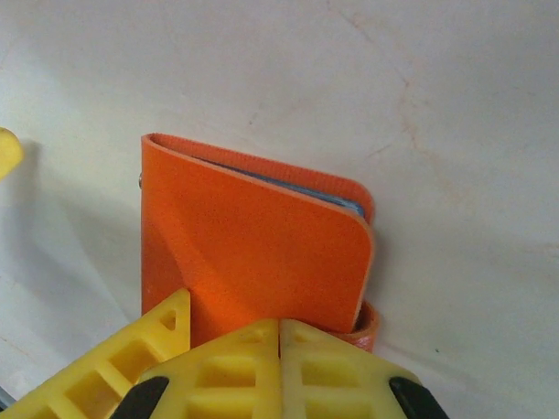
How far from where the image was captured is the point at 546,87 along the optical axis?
66mm

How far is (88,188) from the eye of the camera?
140 millimetres

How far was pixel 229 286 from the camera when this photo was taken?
10.2 centimetres

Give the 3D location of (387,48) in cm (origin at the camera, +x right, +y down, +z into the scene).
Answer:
(2.3, -3.5, 7.7)

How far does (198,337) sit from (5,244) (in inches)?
5.61

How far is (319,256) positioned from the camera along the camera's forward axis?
85mm

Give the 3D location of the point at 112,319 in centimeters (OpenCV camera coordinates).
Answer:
(-7.4, 4.9, 15.8)

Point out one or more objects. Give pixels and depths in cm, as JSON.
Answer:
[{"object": "card holder", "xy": [258, 236], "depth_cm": 9.2}]

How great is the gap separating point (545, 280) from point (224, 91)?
3.47 inches

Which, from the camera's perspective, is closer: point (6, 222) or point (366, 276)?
point (366, 276)

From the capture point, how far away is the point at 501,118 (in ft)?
0.232

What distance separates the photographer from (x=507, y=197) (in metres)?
0.074

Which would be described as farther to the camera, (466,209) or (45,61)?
(45,61)

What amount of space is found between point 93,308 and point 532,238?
168mm

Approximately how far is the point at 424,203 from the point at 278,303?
0.145ft

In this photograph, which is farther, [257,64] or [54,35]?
[54,35]

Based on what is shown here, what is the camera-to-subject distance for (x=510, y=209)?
7.5 cm

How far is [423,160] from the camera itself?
80 millimetres
